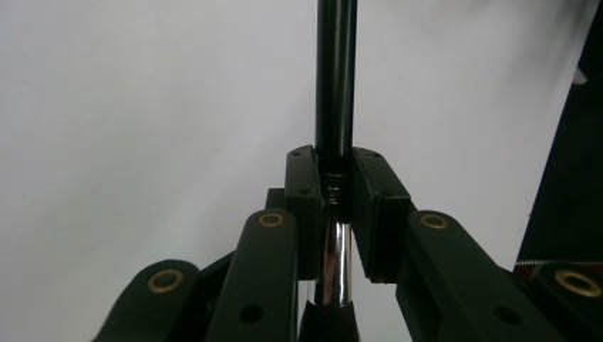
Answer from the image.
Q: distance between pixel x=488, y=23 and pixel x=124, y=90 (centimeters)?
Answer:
Around 31.2 cm.
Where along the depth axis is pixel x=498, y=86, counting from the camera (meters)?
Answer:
Around 0.279 m.
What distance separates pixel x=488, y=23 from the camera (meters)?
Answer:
Around 0.287 m.
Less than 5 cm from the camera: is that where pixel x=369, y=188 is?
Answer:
No.
